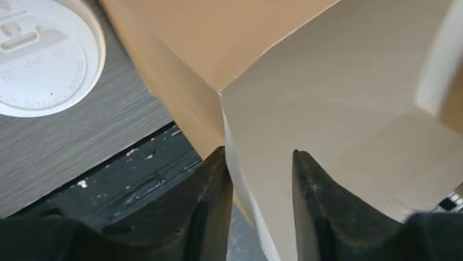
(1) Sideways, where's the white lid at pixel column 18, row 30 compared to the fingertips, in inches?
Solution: left 5.5 in
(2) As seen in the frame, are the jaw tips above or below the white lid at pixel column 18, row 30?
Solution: below
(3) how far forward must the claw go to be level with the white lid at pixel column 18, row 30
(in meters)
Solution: 0.092 m
